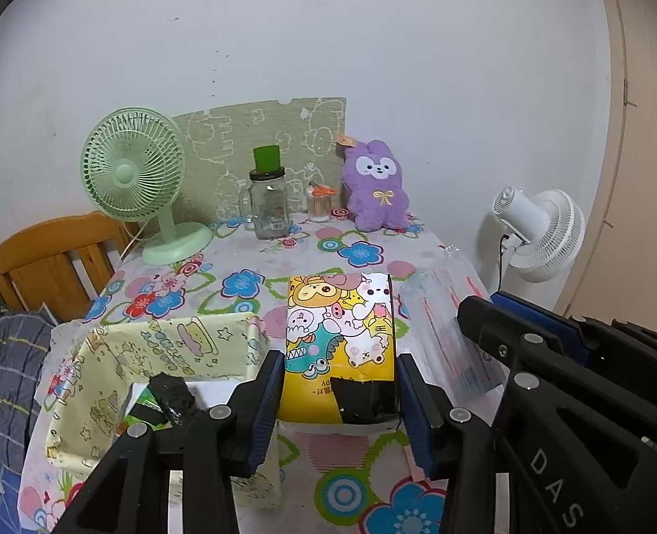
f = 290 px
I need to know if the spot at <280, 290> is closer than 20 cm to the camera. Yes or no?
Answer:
No.
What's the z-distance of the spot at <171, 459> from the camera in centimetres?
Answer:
5.9
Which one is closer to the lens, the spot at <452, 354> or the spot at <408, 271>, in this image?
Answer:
spot at <452, 354>
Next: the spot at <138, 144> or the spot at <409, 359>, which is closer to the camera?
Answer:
spot at <409, 359>
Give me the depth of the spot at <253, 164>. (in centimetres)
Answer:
64.3
